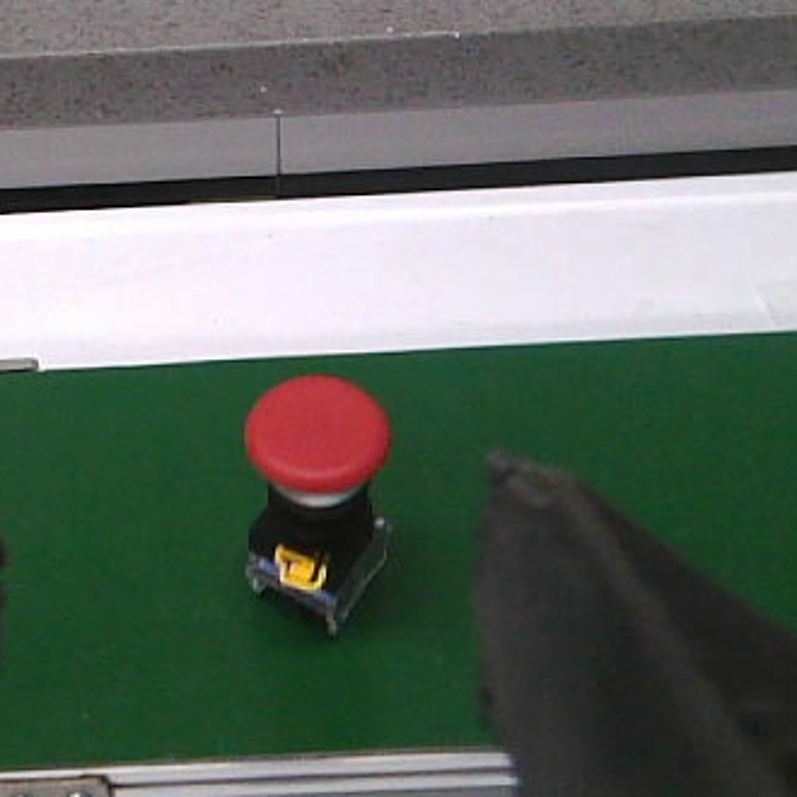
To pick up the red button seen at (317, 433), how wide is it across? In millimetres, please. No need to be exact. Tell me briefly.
Something like 40 millimeters.
